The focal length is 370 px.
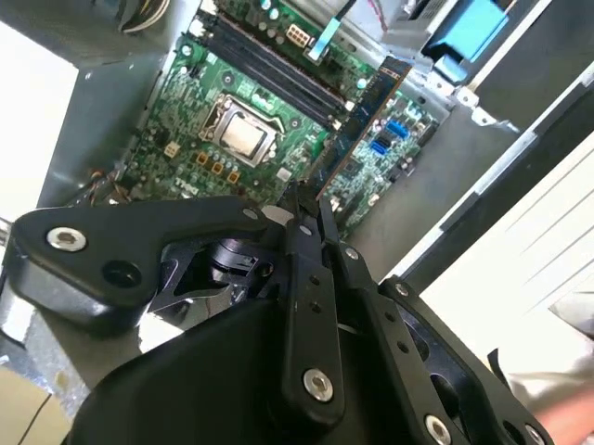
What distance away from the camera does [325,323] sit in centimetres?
7.9

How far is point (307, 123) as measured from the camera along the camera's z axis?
36.3cm

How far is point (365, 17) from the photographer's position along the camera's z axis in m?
0.329

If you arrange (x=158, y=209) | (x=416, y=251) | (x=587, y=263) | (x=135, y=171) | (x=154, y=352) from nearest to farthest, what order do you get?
(x=154, y=352) < (x=158, y=209) < (x=416, y=251) < (x=135, y=171) < (x=587, y=263)

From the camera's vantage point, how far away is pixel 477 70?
0.677ft

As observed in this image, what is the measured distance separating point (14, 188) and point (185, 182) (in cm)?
16.8

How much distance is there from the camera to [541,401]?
76.9 cm

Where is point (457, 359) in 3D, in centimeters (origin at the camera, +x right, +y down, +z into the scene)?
(4.1, 3.5, 9.3)

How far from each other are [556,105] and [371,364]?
20.4 centimetres

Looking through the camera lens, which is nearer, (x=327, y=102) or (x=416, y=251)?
(x=416, y=251)

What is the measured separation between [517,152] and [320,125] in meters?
0.188

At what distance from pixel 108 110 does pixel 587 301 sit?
82.8 cm

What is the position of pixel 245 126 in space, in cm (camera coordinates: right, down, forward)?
(-5.0, -9.4, 36.0)

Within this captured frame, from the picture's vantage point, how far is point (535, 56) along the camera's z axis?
10.56 inches

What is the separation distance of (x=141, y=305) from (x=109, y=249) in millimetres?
14

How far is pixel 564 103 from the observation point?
7.94 inches

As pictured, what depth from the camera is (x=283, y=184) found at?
0.393m

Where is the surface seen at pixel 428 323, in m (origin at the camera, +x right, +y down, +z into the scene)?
(0.037, 0.029, 0.103)

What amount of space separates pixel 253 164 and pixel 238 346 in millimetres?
320

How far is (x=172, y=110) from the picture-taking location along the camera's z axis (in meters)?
0.361

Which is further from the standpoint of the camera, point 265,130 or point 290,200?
point 265,130

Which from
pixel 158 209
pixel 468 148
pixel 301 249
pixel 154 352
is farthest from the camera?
pixel 468 148

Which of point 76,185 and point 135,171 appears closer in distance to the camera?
point 76,185
